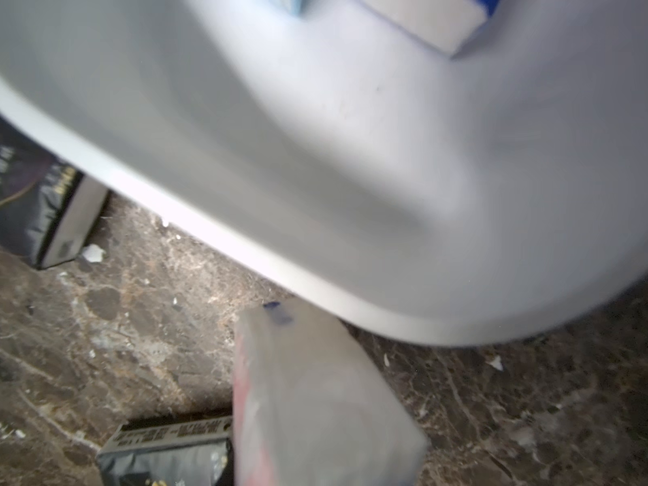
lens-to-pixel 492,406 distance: 13.7 centimetres
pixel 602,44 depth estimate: 9.5 centimetres
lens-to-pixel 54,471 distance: 13.4 centimetres
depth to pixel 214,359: 12.7 centimetres
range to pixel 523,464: 14.3 centimetres
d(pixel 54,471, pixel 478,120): 26.2 centimetres
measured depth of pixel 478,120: 11.1 centimetres
